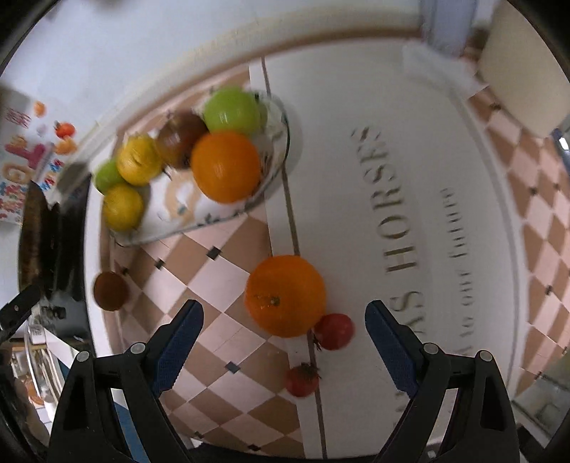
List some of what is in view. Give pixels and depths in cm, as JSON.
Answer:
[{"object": "small red fruit", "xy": [335, 331], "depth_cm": 15.5}, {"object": "orange", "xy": [226, 166], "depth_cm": 15.5}, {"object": "mat", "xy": [356, 106], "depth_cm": 19.6}, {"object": "plate", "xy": [227, 216], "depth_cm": 18.6}]

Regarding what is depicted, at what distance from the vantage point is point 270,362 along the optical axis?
190 millimetres

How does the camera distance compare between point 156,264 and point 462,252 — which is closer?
point 462,252

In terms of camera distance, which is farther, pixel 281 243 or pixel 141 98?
pixel 141 98

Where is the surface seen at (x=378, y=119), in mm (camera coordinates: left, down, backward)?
(-98, -127, -188)

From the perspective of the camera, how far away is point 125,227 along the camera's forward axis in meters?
0.220

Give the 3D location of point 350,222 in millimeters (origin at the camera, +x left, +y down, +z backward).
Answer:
(-58, -17, -186)

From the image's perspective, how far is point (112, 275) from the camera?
0.752 feet

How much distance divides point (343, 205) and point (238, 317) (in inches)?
5.70

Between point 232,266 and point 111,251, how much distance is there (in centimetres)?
23.8

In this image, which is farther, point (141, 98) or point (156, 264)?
point (141, 98)

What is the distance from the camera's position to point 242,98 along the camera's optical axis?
17.0 centimetres

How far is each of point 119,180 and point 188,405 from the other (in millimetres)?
310

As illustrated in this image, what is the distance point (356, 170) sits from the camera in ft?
0.621

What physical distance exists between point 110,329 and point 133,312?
95mm

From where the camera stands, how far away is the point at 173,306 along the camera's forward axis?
0.228 meters

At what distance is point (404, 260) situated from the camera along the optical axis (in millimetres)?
169

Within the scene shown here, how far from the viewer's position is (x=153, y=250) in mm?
245
